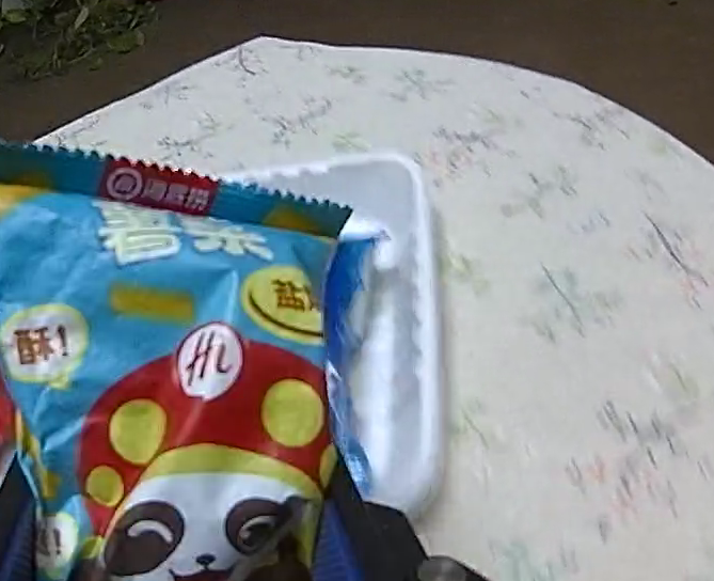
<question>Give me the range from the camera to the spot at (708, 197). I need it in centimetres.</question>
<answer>31.6 cm</answer>
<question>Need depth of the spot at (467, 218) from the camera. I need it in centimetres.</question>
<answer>33.8 cm</answer>
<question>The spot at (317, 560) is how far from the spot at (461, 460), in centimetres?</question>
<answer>15.4 cm</answer>
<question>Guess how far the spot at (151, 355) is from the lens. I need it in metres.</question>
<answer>0.097 m</answer>
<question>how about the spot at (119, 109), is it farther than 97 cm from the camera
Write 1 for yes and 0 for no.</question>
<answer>0</answer>
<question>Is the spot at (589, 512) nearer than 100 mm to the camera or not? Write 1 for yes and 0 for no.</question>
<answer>0</answer>
